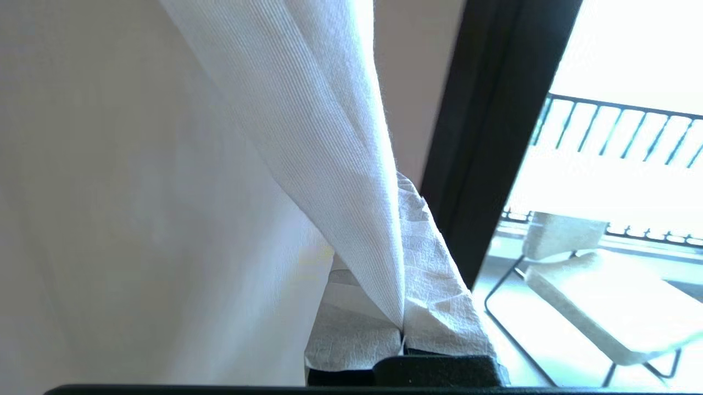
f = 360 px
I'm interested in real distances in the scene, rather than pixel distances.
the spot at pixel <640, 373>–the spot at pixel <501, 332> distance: 0.60 m
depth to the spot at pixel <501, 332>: 1.75 m
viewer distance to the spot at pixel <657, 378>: 1.61 m
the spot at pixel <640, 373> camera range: 1.60 m
